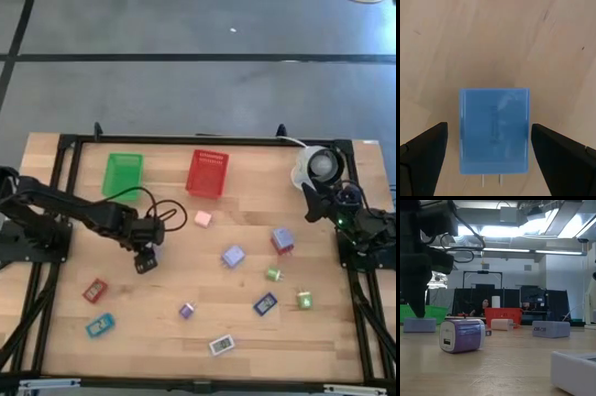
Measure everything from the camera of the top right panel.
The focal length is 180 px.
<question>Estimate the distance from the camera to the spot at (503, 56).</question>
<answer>0.133 m</answer>
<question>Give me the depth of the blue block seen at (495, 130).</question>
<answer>0.108 m</answer>
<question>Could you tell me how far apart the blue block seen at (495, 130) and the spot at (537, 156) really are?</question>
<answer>0.027 m</answer>
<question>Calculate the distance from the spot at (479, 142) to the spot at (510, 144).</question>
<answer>0.019 m</answer>
